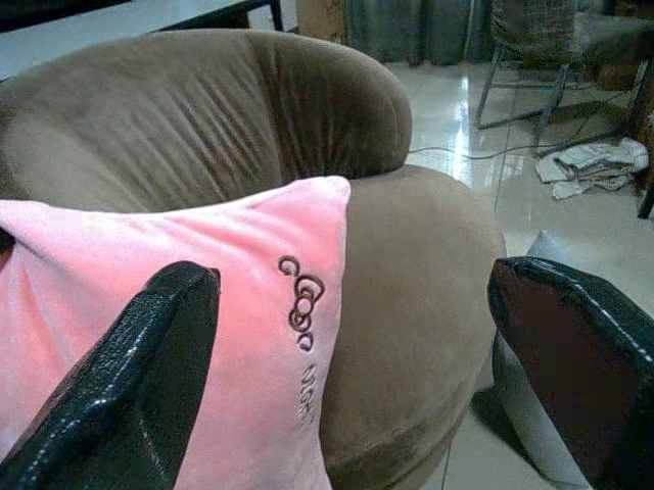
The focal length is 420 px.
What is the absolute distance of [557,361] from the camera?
8.0cm

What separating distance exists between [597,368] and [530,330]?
0.019 metres

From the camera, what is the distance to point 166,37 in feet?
2.572

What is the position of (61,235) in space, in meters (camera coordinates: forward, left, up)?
(0.207, 0.131, 0.004)

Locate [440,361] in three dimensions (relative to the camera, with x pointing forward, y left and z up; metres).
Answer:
(0.525, -0.147, -0.151)

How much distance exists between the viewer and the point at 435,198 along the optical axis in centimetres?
77.6

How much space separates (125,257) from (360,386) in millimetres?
356

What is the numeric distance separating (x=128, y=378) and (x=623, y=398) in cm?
7.6

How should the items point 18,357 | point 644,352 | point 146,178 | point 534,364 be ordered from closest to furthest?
point 644,352, point 534,364, point 18,357, point 146,178

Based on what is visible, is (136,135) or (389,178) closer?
(136,135)

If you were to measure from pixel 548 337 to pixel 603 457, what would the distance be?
21 mm

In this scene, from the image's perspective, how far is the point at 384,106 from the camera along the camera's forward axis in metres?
0.856

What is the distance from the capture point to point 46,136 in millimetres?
545

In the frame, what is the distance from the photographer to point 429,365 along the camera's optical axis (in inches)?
20.41

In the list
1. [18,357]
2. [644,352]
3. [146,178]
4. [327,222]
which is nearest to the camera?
[644,352]

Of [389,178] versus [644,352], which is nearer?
[644,352]

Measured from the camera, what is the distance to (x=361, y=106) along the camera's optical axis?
2.800 feet

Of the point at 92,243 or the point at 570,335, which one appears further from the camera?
the point at 92,243

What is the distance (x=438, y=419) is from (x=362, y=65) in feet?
2.203

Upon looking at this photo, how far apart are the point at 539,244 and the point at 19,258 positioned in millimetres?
693

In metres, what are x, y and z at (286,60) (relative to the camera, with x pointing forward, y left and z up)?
(0.843, 0.078, 0.370)

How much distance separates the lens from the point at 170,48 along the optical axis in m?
0.766

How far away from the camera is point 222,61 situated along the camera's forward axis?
31.77 inches
